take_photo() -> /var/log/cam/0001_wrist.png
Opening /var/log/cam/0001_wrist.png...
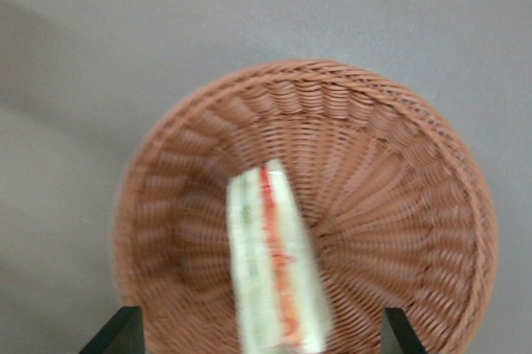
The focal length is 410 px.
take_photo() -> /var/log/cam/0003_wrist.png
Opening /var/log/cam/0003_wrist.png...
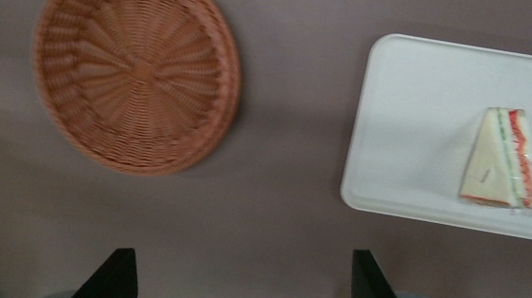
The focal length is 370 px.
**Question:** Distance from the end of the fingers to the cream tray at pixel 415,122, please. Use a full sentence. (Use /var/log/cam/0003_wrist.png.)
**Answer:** The gap between the jaw tips and the cream tray at pixel 415,122 is about 43.7 cm.

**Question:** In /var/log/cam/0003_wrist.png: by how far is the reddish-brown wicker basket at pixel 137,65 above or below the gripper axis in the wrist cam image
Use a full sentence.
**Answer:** For the arm to point straight at the reddish-brown wicker basket at pixel 137,65, its up/down shift in the gripper's own frame is 9.4 cm up.

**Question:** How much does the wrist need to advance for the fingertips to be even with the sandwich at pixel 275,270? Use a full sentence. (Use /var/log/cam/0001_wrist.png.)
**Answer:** Along the tool axis, the sandwich at pixel 275,270 sits beyond the tool tip by 10.3 cm.

